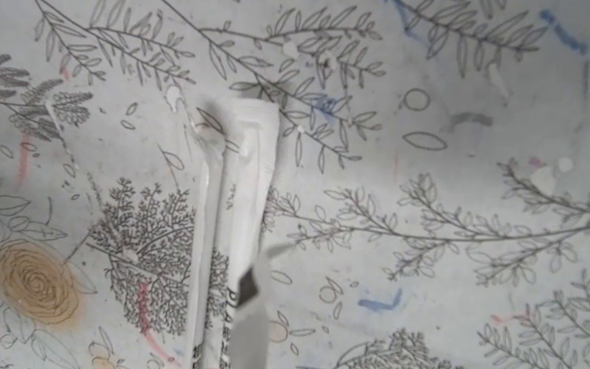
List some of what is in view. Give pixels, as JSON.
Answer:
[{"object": "straw", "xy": [256, 346]}]

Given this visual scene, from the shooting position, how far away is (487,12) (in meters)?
0.110

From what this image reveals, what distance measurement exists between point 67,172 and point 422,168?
117 mm

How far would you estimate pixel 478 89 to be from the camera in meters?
0.118

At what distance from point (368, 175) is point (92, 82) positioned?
3.50 inches

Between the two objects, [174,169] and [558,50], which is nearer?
[558,50]

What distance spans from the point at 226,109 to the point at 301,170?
28 mm

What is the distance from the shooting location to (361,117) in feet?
0.411

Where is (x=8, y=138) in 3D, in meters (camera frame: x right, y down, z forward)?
(-0.101, -0.015, 0.146)

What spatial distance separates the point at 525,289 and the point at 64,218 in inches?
6.11

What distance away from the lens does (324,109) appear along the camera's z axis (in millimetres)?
126

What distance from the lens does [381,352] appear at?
0.159 meters

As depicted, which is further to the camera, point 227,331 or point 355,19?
point 227,331

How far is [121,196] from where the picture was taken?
0.148m

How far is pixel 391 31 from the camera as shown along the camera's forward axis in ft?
0.376

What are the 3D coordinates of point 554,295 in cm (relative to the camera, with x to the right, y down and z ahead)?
(7.6, 3.0, 14.0)

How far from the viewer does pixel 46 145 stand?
14.4 centimetres

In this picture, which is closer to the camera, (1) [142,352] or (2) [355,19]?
(2) [355,19]
